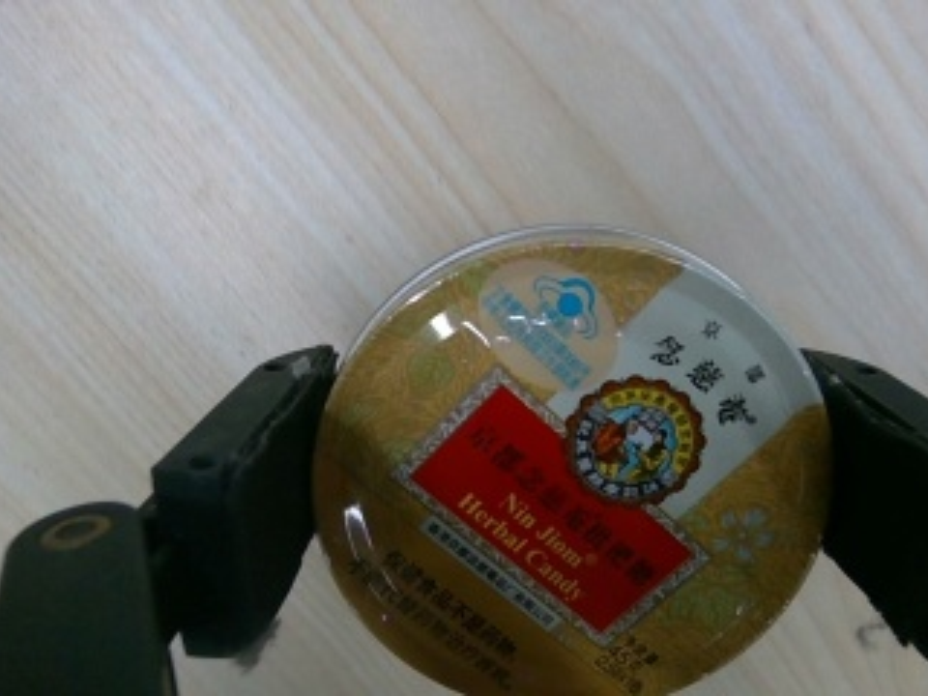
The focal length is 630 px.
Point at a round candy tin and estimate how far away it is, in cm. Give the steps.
Location: (572, 453)
Edges: (317, 461), (827, 461)
Size in pixels = 827 - 317 = 510 px
Actual size ~ 6.1 cm
Distance = focal length * actual size / size in pixels = 630 * 6.1 / 510 = 7.5 cm
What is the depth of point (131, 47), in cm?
11.8
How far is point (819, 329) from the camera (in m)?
0.134
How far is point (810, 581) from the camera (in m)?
0.145
